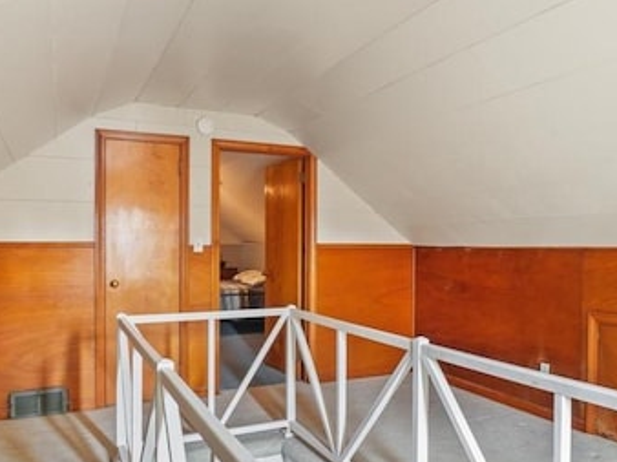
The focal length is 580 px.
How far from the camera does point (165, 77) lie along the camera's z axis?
344 centimetres

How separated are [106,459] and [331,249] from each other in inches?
86.5

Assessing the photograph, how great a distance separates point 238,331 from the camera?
6822 millimetres

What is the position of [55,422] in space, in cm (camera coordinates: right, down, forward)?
(-157, 122, 374)

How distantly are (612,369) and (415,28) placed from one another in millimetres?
2180

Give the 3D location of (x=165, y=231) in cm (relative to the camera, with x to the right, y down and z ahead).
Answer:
(-99, 1, 421)

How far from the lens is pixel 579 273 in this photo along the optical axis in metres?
3.31

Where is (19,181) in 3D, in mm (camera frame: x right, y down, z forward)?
(-1806, -295, 3897)

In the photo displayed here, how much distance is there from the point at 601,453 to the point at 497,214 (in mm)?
1483

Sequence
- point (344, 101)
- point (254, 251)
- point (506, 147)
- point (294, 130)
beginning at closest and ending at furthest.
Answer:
point (506, 147), point (344, 101), point (294, 130), point (254, 251)

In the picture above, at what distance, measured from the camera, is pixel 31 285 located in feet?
12.8

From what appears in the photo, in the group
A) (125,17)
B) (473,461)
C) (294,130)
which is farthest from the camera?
(294,130)

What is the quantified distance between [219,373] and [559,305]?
2.85m

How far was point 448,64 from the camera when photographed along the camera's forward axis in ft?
8.36

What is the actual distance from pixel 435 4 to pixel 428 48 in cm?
31

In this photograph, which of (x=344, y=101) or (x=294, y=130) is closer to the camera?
(x=344, y=101)

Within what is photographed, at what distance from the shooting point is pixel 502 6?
6.78ft

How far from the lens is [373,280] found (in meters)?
4.69

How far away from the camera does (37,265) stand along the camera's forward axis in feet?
12.9

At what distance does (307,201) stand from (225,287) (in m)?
2.22

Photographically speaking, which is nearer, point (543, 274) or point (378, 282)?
point (543, 274)

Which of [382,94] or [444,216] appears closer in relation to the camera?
[382,94]

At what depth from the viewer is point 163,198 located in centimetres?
421
